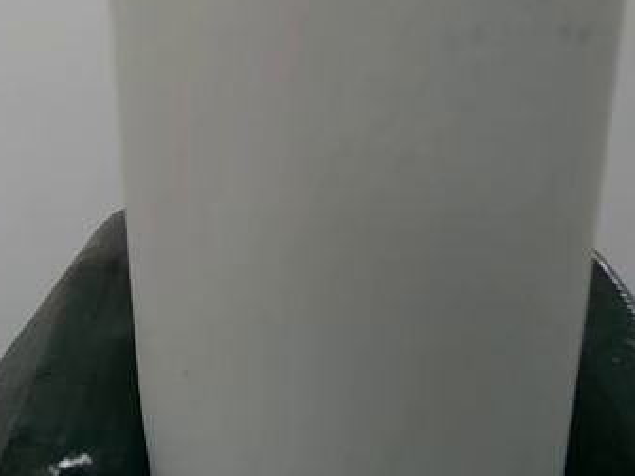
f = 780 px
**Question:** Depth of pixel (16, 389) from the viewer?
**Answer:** Maybe 5.9 cm.

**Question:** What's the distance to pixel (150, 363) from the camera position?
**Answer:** Somewhere near 6.1 cm.

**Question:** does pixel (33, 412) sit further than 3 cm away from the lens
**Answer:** Yes

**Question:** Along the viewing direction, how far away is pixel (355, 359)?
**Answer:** The depth is 5.5 cm.

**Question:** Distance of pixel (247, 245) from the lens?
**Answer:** That's 5.5 cm.

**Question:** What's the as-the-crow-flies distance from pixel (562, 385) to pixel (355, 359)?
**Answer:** Looks like 1.8 cm.

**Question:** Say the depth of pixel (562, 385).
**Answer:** I'd estimate 6.2 cm.

